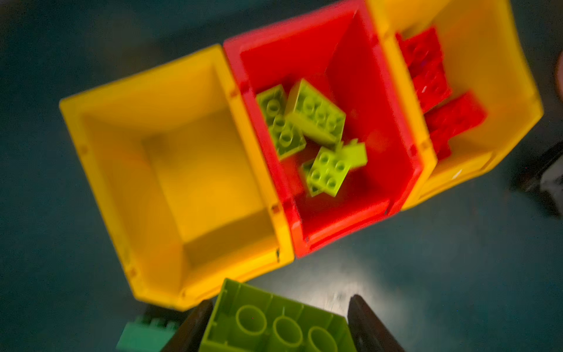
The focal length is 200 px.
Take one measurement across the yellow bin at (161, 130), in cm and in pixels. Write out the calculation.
Physical size ~ 12.2 cm
Edge pixels: (101, 213), (260, 151)
Size in the image = sqrt((260 - 101)**2 + (213 - 151)**2) = 171 px
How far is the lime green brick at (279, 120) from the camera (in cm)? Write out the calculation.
Physical size ~ 6.7 cm
Edge pixels: (267, 90), (294, 153)
Size in the image = sqrt((294 - 267)**2 + (153 - 90)**2) = 69 px
Depth = focal length * physical size / size in the image = 200 * 6.7 / 69 = 19.4 cm
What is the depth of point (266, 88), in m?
0.212
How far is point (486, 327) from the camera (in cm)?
25.6
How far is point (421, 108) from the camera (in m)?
0.190
